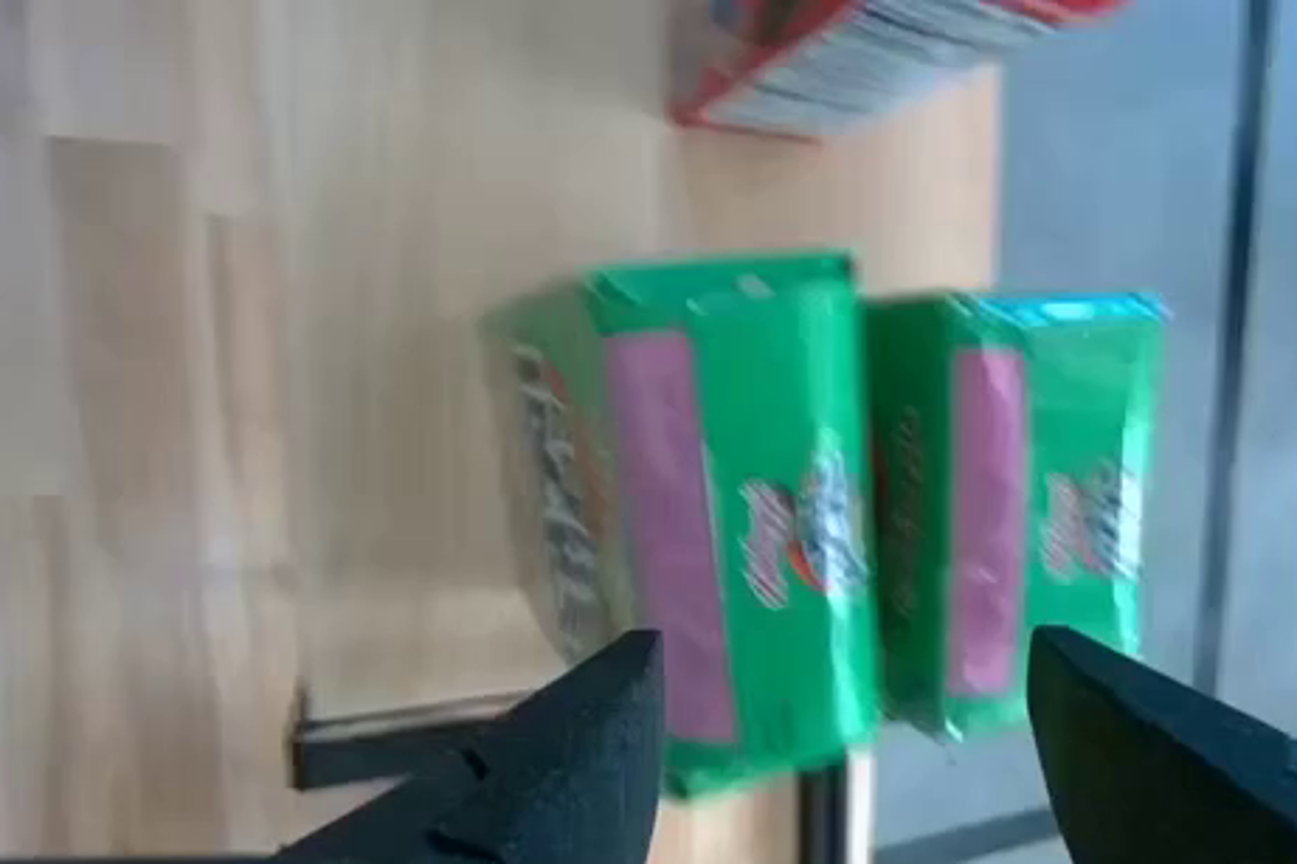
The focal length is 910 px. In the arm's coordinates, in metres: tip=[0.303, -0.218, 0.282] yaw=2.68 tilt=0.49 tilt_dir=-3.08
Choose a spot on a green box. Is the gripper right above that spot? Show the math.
Green box: at (696, 536)
Spot straight below the gripper: (801, 632)
Error right in the picture ≈ -0.014 m
Error up in the picture ≈ 0.014 m
Picture right, in the arm's axes = (cos(yaw), sin(yaw)) = (cos(2.68), sin(2.68)) = (-0.895, 0.445)
Picture up, in the arm's axes = (-sin(yaw), cos(yaw)) = (-0.445, -0.895)
Move = error right × picture right + error up × picture up = -0.014 × (-0.895, 0.445) + 0.014 × (-0.445, -0.895) = (0.006, -0.019) m
New position = tip + move = (0.303, -0.218) + (0.006, -0.019) = (0.309, -0.237) m
Length of the move = √(0.006² + (-0.019)²) = 0.01992 m
Lined up (within 0.02 m)? 0.01992 < 0.02, so yes
